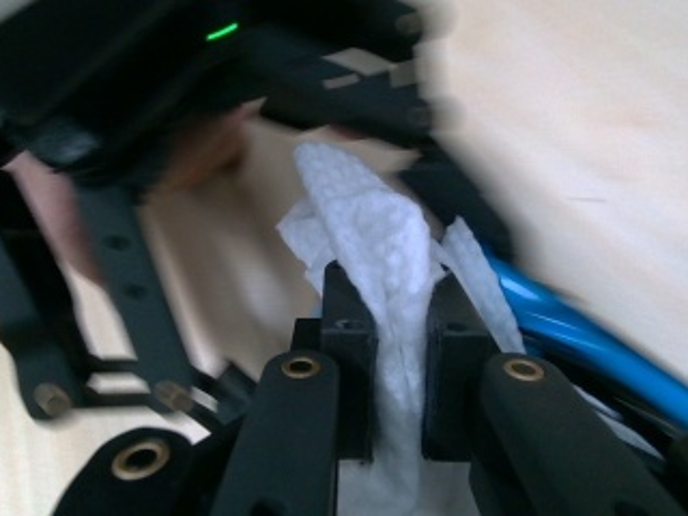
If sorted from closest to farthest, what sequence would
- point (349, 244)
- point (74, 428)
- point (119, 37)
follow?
point (119, 37) < point (349, 244) < point (74, 428)

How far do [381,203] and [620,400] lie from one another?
0.236 feet

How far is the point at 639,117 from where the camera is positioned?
148 millimetres

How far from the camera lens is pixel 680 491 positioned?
6.4 centimetres

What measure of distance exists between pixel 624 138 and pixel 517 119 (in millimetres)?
33

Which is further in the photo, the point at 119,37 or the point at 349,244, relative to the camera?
the point at 349,244

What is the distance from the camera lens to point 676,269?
0.409 feet

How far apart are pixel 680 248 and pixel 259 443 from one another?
0.405 ft

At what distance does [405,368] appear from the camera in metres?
0.101

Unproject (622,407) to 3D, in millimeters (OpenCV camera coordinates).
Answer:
(64, 34, 107)

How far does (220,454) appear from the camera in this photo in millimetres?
74

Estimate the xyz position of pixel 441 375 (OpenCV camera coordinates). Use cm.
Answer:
(1.9, 2.3, 9.1)

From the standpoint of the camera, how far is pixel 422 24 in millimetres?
86

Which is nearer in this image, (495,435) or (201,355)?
(495,435)

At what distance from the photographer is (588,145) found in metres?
0.148

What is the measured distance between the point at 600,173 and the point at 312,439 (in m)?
0.124

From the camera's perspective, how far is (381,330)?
0.103 m

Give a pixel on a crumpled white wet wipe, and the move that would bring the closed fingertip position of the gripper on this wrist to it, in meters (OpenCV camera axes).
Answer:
(373, 237), offset (0.000, -0.014, 0.002)
